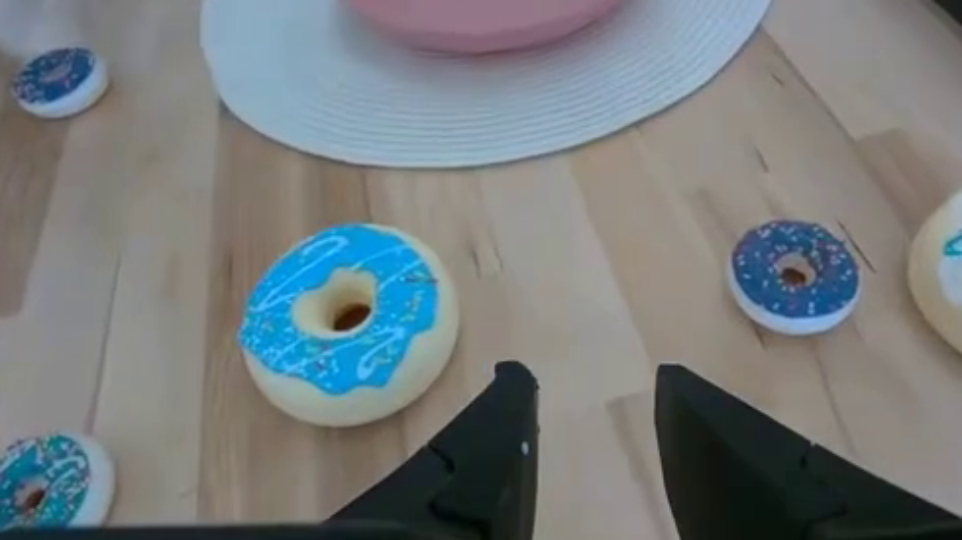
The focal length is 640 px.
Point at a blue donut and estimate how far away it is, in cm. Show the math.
Position in the image: (344, 362)
Opposite edges: (287, 375), (401, 237)
Apparent size = √((401 - 287)² + (375 - 237)²) = 179 px
True size ≈ 6.6 cm
Distance = focal length · true size / apparent size = 640 · 6.6 / 179 = 23.6 cm
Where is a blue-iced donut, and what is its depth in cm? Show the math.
Position in the image: (794, 275)
Opposite edges: (729, 277), (858, 277)
Apparent size = 858 - 729 = 129 px
True size ≈ 4.7 cm
Distance = focal length · true size / apparent size = 640 · 4.7 / 129 = 23.3 cm
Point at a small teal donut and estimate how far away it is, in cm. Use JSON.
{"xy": [44, 464], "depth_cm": 22.6}
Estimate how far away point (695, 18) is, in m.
0.36
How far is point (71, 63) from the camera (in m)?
0.37
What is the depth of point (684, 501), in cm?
9.1
